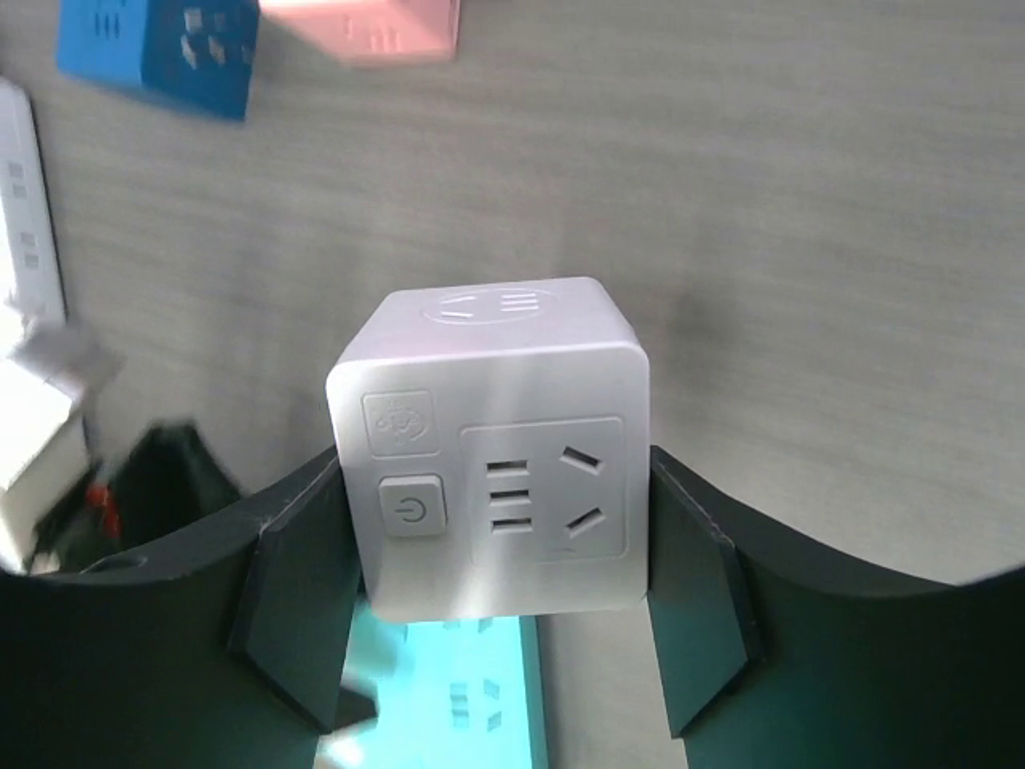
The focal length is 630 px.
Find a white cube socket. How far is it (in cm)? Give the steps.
Location: (489, 404)
Edges: (342, 462), (648, 439)
Apparent size = sqrt((648 - 342)^2 + (462 - 439)^2) = 307 px
Actual size: about 5.7 cm
Depth = focal length * actual size / apparent size = 630 * 5.7 / 307 = 11.7 cm
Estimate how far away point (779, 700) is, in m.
0.069
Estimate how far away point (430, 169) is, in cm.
28.5
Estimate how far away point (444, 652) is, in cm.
25.7
